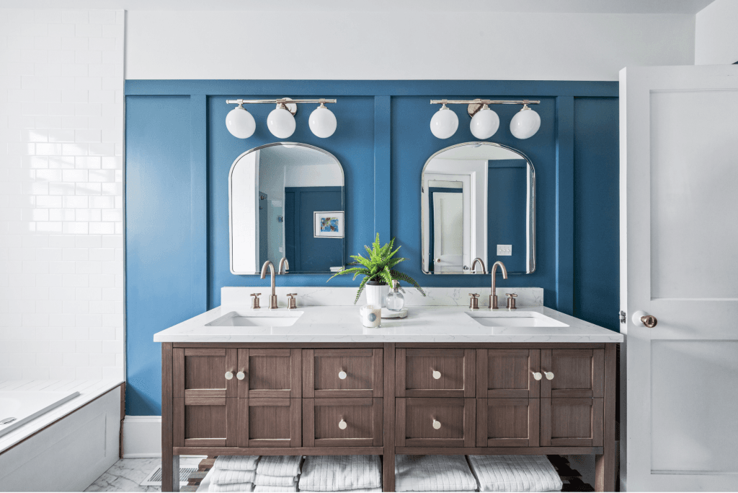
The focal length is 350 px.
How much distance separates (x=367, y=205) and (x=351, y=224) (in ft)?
0.52

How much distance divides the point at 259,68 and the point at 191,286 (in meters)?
1.44

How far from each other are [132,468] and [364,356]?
1.66 meters

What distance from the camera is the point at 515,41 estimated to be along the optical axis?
2184 mm

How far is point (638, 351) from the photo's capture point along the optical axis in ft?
5.47

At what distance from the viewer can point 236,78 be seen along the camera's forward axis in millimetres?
2193

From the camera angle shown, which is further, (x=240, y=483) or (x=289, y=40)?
(x=289, y=40)

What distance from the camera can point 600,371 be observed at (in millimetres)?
1569

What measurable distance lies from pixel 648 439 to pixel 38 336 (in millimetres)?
3447

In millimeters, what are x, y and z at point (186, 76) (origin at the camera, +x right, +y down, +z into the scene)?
(-1143, -1060, 2189)

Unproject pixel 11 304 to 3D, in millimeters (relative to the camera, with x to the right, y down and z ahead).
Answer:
(-2221, 362, 2172)

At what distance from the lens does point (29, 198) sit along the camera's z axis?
218 cm

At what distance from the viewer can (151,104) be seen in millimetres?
2209

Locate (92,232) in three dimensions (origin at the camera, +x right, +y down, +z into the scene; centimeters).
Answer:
(-173, -9, 220)

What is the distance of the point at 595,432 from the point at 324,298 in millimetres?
1534

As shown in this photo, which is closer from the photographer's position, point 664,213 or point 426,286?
point 664,213

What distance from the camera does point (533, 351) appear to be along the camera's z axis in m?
1.57

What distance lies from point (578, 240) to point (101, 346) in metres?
3.09

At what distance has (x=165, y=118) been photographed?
2.21 m

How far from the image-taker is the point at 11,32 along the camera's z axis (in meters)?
2.16
